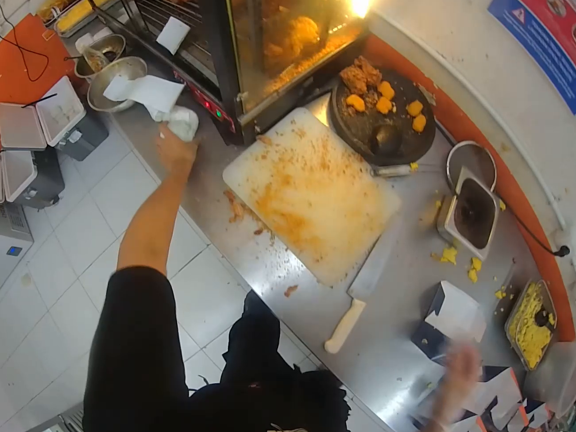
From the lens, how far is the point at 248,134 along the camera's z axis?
0.582m

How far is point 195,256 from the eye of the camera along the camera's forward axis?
1334mm

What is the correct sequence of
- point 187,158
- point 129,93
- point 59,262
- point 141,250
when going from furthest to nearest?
point 59,262 > point 129,93 > point 187,158 > point 141,250

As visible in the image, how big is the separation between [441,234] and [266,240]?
0.452 metres

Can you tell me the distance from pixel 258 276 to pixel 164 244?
0.252 m

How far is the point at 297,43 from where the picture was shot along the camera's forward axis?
45.9 cm

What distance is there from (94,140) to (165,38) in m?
1.199

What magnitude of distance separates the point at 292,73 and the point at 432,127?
1.328ft

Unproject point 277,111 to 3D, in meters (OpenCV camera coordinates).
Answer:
(-0.018, -0.246, 0.613)

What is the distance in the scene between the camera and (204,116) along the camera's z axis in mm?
639

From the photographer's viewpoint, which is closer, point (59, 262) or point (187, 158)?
point (187, 158)

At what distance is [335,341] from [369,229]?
258 mm

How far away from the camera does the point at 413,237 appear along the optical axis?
0.613 m

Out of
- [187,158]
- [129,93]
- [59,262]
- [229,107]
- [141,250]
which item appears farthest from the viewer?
[59,262]

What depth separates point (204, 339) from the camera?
4.235 feet

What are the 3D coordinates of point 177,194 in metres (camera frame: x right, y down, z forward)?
(-0.197, -0.039, 0.461)

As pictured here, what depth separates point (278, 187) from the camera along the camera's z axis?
0.602 m

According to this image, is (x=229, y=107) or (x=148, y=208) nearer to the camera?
(x=148, y=208)

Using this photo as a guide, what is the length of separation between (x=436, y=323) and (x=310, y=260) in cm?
33.9

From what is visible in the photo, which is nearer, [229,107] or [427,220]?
[229,107]

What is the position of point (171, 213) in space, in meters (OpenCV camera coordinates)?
(-0.192, -0.004, 0.422)

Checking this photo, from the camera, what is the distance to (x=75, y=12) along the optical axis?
2.120ft

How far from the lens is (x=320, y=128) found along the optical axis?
639 millimetres
